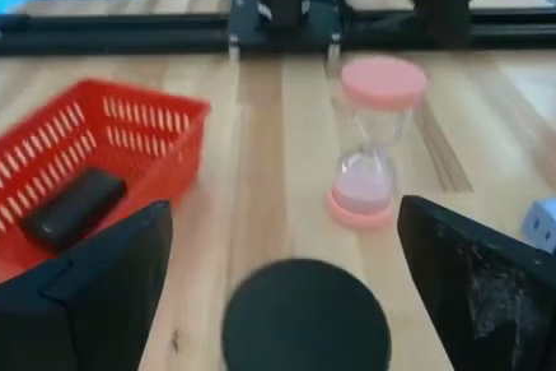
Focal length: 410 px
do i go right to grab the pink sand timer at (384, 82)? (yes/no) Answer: yes
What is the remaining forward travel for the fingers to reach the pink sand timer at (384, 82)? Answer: approximately 116 millimeters
